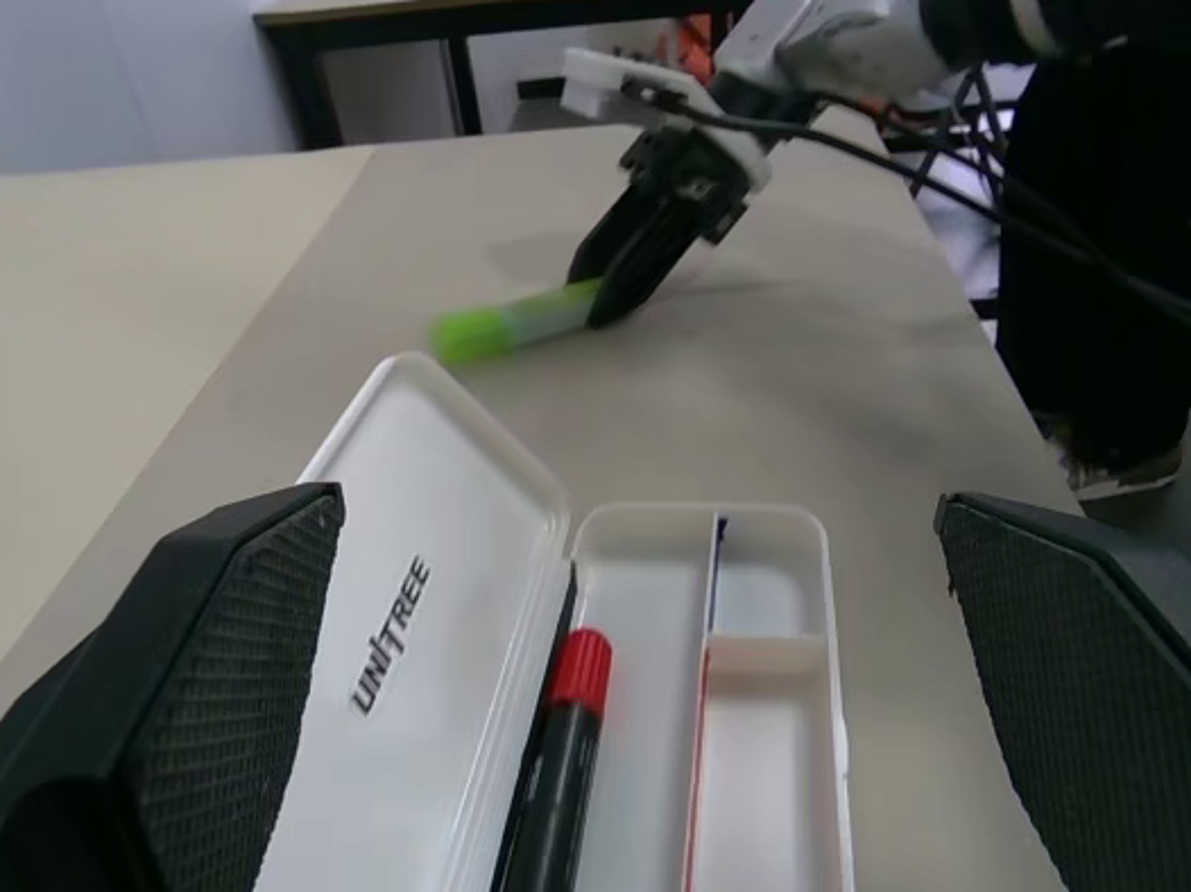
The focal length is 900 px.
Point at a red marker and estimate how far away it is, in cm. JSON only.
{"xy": [567, 712], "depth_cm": 25.2}
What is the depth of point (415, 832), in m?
0.205
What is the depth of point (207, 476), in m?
0.407
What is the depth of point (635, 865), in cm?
23.0
